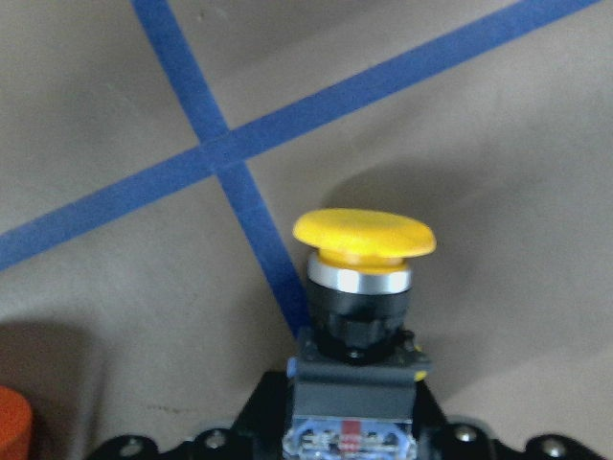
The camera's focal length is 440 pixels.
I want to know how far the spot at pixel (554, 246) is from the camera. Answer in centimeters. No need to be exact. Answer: Approx. 15 cm.
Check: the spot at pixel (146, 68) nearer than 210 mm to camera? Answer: Yes.
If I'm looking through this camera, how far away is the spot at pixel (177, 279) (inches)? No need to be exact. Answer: Approx. 6 in.
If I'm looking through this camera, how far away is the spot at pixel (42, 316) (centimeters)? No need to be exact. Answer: Approx. 14 cm.
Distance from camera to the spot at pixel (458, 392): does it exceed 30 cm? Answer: No.
